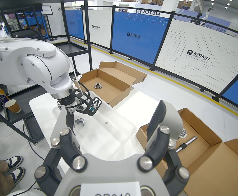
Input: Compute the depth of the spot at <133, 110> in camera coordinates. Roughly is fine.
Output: 48 centimeters, roughly.
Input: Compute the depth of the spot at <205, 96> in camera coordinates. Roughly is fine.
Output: 149 centimeters, roughly.
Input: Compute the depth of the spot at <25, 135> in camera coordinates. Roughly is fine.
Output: 71 centimeters, roughly.
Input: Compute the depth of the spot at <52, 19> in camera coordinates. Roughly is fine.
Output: 274 centimeters, roughly.
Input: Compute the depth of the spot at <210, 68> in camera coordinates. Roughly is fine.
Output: 134 centimeters, roughly.
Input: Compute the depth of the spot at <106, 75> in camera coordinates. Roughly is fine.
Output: 66 centimeters, roughly.
